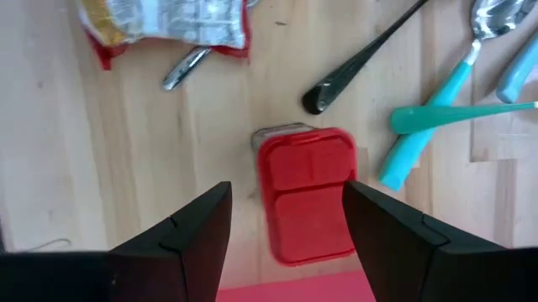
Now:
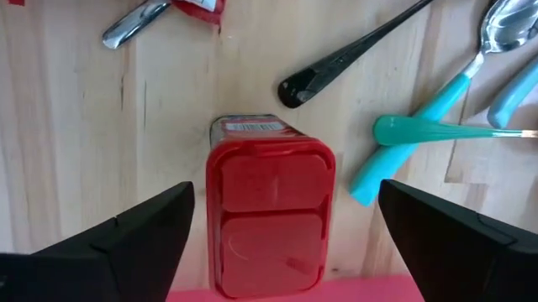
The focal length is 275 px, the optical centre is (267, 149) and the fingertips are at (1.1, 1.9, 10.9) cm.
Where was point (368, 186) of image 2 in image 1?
[395, 173]
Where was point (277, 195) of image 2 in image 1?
[313, 174]
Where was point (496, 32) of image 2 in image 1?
[486, 20]
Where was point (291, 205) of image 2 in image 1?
[325, 180]
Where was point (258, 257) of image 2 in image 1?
[306, 226]
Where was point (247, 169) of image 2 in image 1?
[288, 156]
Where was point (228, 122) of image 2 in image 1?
[265, 132]
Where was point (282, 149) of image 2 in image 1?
[312, 137]
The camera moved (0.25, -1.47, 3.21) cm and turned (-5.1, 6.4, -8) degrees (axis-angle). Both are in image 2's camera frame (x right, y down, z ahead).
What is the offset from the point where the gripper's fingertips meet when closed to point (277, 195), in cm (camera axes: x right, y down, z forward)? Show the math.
Same point in image 1: (313, 174)
Lens distortion: small
With the camera's turn undone = (313, 174) rotated by (5.1, -6.4, 8) degrees = (280, 153)
Disparity in y = 153 - 195 = -42 px
Pixels from centre = 153 - 149 = 4 px
Depth = (focal length * move down - pixels from centre * move ahead) / disparity = (275 * (-1.47) - 4 * 3.21) / (-42) = (-404.25 - 12.84) / (-42) = -417.09 / (-42) = 9.9 cm
Right of the camera = (x - centre x) * depth / focal length = (277 - 267) * 9.9 / 275 = 0.4 cm
Down from the camera = (y - centre y) * depth / focal length = (195 - 149) * 9.9 / 275 = 1.7 cm
Offset = (right, down, depth) - fingertips = (0.4, 1.7, 9.9) - (1.1, 1.9, 10.9) = (-0.7, -0.2, -1.0) cm
If I closed now, would that point be between the fingertips? yes
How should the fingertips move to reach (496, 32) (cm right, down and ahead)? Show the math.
Same point in image 1: (486, 20)
Lens distortion: small
With the camera's turn undone = (486, 20) rotated by (5.1, -6.4, 8) degrees = (463, 30)
Disparity in x = 463 - 496 = -33 px
Pixels from centre = 463 - 267 = 196 px
Depth = (focal length * move right - pixels from centre * move ahead) / disparity = (275 * 0.25 - 196 * 3.21) / (-33) = (68.75 - 629.16) / (-33) = -560.41 / (-33) = 17.0 cm
Right of the camera ≈ 14.4 cm
Down from the camera ≈ -7.4 cm
Offset = (right, down, depth) - fingertips = (14.4, -7.4, 17.0) - (1.1, 1.9, 10.9) = (13.3, -9.3, 6.1) cm
If I closed now, would that point be between the fingertips? no
